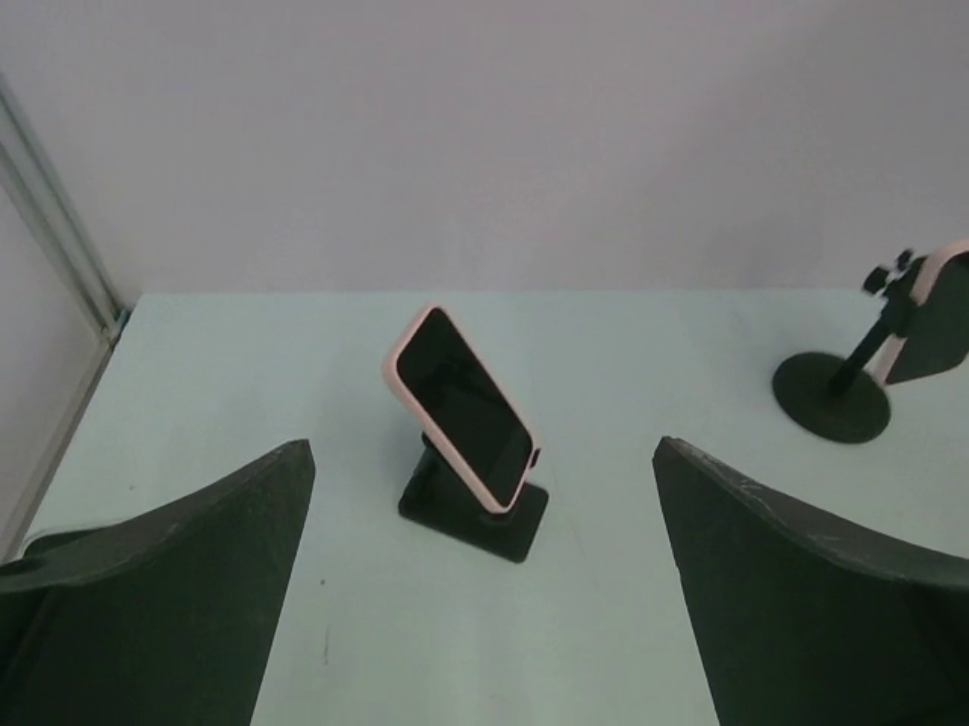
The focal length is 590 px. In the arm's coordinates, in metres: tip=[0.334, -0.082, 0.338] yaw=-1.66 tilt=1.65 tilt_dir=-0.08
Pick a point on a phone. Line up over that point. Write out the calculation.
Phone: pixel (435, 371)
Where the gripper would land: below the image
Gap right in the image ~ -0.026 m
Gap up in the image ~ 0.180 m
Image right, in the arm's axes = (cos(yaw), sin(yaw)) = (cos(-1.66), sin(-1.66)) = (-0.089, -0.996)
Image up, in the arm's axes = (-sin(yaw), cos(yaw)) = (0.996, -0.089)
Move = gap right * image right + gap up * image up = -0.026 * (-0.089, -0.996) + 0.180 * (0.996, -0.089) = (0.182, 0.010) m
New position = tip + move = (0.334, -0.082) + (0.182, 0.010) = (0.516, -0.072) m
Length of the move = sqrt(0.182**2 + 0.010**2) = 0.182 m
Lined up to begin with (within 0.02 m)? 0.182 >= 0.02, so no
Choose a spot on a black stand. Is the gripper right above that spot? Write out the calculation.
Black stand: pixel (439, 502)
Where the gripper would land: below the image
Gap right in the image ~ -0.023 m
Gap up in the image ~ 0.173 m
Image right, in the arm's axes = (cos(yaw), sin(yaw)) = (cos(-1.66), sin(-1.66)) = (-0.089, -0.996)
Image up, in the arm's axes = (-sin(yaw), cos(yaw)) = (0.996, -0.089)
Move = gap right * image right + gap up * image up = -0.023 * (-0.089, -0.996) + 0.173 * (0.996, -0.089) = (0.174, 0.008) m
New position = tip + move = (0.334, -0.082) + (0.174, 0.008) = (0.508, -0.074) m
Length of the move = sqrt(0.174**2 + 0.008**2) = 0.174 m
Lined up (within 0.02 m)? 0.174 >= 0.02, so no
